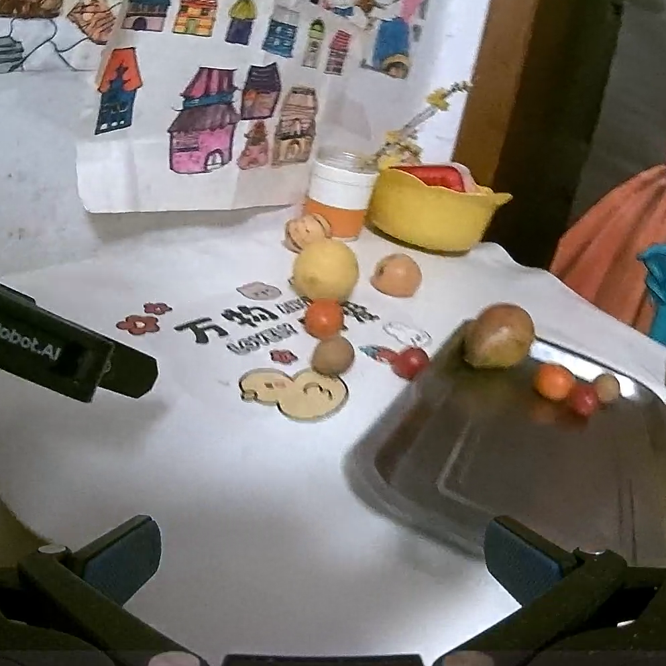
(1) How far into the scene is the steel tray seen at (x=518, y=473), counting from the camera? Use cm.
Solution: Approximately 28.1 centimetres.
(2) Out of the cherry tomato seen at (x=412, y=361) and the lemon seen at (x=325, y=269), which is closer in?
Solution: The cherry tomato is closest.
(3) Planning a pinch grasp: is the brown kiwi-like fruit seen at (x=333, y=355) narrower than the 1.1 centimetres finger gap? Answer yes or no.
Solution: no
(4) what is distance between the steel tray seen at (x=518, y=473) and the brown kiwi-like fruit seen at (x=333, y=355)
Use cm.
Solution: Approximately 13.9 centimetres.
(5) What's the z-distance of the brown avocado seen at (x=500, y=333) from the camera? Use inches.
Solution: It's roughly 14.5 inches from the lens.
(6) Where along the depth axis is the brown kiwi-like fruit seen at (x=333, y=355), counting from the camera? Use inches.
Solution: Maybe 12.8 inches.
